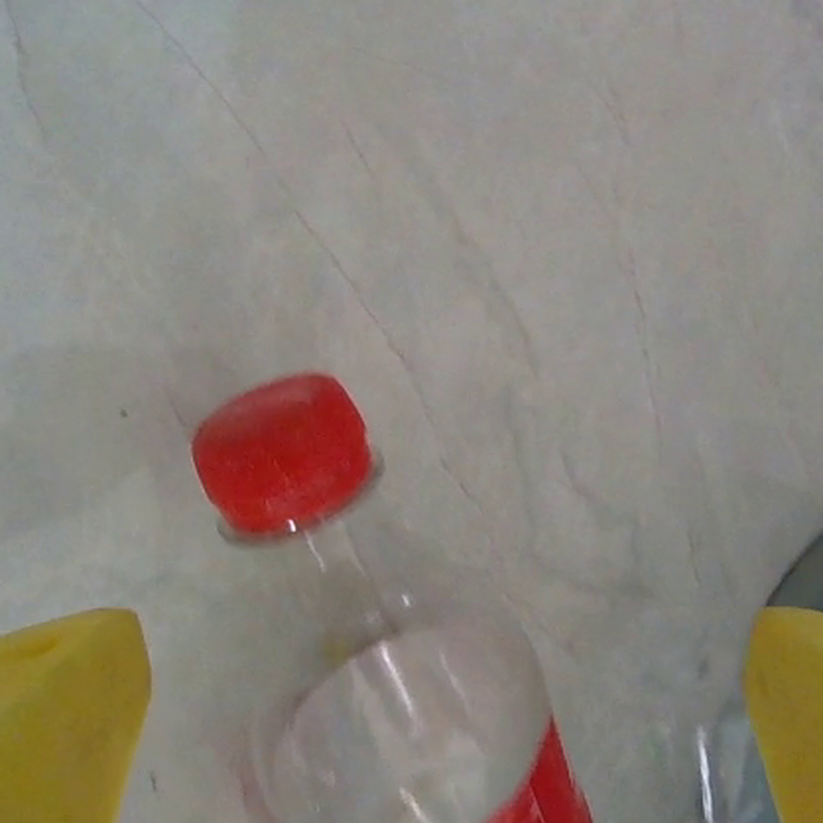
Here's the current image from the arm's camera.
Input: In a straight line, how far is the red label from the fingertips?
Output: 8.2 centimetres
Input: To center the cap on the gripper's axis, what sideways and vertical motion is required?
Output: 2.7 centimetres left and 0.1 centimetres up
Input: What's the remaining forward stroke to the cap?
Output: 4.0 centimetres
